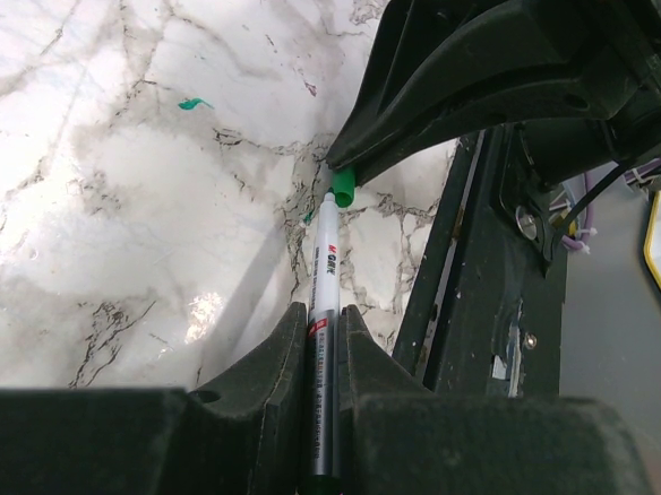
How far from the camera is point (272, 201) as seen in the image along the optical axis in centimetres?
19.7

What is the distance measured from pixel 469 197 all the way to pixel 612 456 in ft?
1.035

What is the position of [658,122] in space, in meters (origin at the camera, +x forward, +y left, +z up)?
(0.299, -0.227, 0.087)

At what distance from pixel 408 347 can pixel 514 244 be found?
0.156 metres

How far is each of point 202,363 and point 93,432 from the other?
128mm

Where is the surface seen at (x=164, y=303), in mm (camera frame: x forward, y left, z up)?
(153, 57, -19)

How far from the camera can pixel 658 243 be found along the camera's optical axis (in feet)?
2.007

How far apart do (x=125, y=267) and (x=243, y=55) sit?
0.121m

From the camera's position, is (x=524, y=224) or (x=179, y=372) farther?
(x=524, y=224)

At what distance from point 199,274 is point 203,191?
1.34 inches

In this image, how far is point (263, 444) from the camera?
2.59 inches

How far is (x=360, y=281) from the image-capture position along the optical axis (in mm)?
218

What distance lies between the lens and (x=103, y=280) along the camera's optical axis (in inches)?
5.60

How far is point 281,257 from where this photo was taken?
0.627 ft

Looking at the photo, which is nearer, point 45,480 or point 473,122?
point 45,480

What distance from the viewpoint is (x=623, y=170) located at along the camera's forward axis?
338mm

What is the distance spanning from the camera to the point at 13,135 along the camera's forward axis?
0.456 ft

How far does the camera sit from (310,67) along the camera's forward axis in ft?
0.802

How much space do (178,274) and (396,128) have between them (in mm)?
102

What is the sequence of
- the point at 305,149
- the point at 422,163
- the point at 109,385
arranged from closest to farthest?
the point at 109,385, the point at 305,149, the point at 422,163

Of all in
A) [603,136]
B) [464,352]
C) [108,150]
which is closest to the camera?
[108,150]

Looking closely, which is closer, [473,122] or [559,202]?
[473,122]

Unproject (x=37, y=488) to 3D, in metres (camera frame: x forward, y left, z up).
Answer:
(0.030, 0.020, -0.016)
